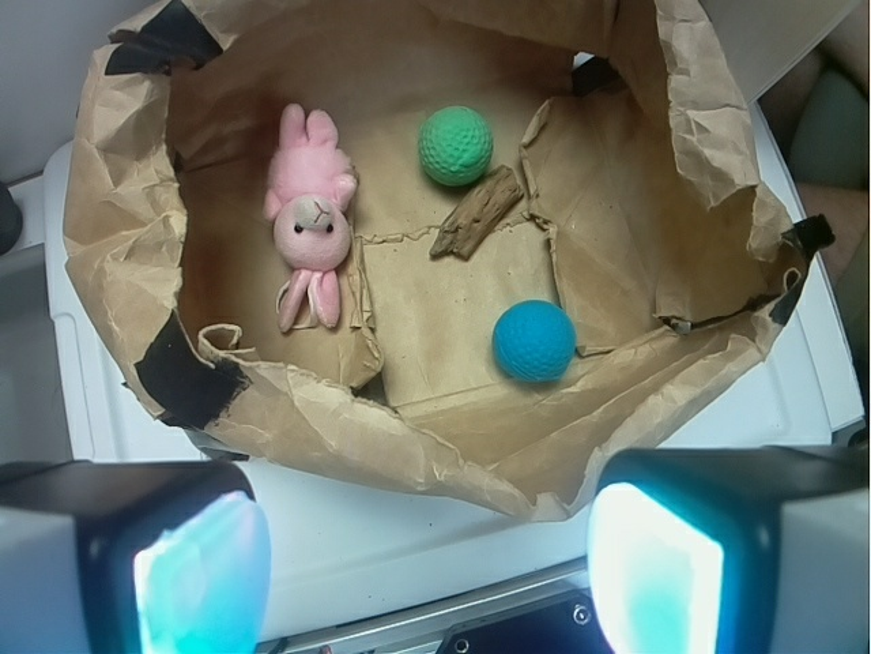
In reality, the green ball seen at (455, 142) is 1.5 inches wide.
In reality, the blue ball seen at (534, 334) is 1.5 inches wide.
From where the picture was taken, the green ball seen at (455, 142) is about 8.7 inches away.
